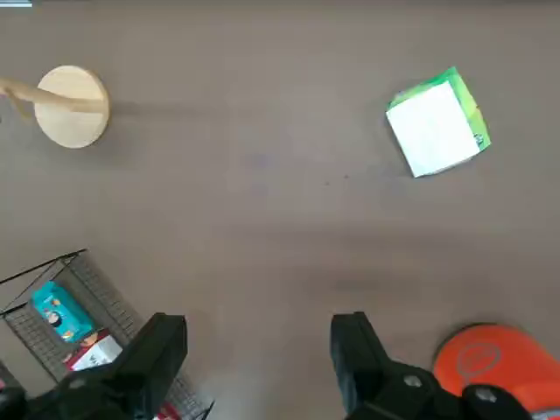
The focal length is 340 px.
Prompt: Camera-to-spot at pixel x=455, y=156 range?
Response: Around 48.0 centimeters

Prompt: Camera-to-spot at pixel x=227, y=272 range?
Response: Around 62.2 centimeters

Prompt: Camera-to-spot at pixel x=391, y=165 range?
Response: Around 55.9 centimeters

